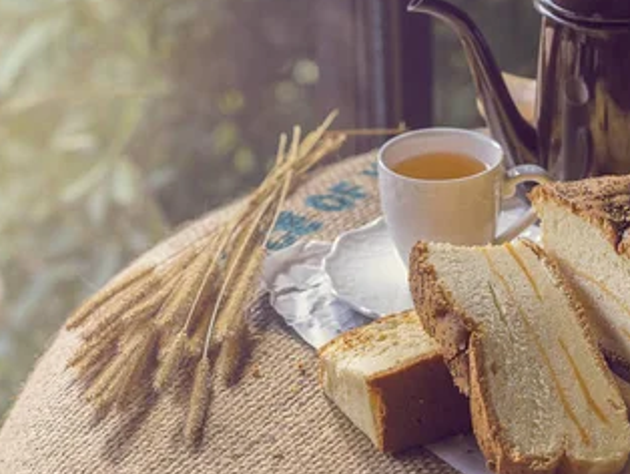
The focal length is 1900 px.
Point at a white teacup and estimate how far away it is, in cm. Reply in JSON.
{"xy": [450, 195], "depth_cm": 98.3}
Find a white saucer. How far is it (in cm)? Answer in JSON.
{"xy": [382, 268], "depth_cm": 102.2}
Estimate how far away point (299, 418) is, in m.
0.93
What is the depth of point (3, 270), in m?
1.38
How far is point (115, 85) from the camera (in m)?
1.41
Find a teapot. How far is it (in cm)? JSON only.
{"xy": [620, 61], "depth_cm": 98.6}
